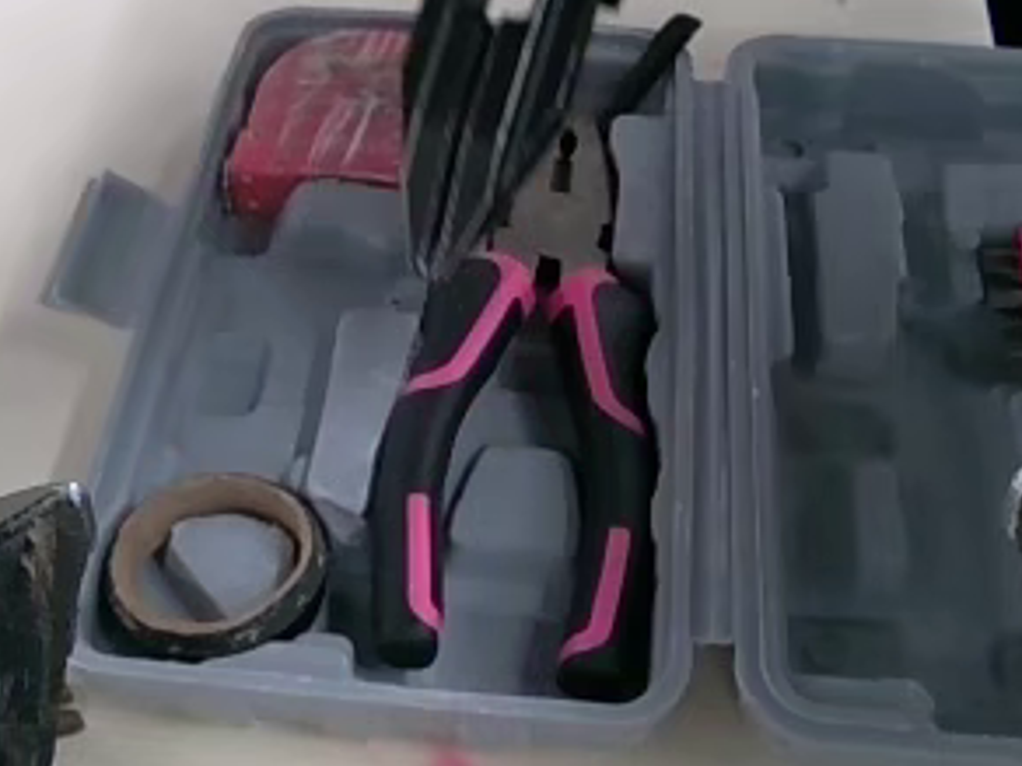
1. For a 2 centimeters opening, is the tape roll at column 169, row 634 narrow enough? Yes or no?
No.
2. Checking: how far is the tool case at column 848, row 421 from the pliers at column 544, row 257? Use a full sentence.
The segment joining the tool case at column 848, row 421 and the pliers at column 544, row 257 has a length of 7.7 centimeters.
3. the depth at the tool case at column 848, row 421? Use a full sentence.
The distance from the camera to the tool case at column 848, row 421 is 28.8 centimeters.
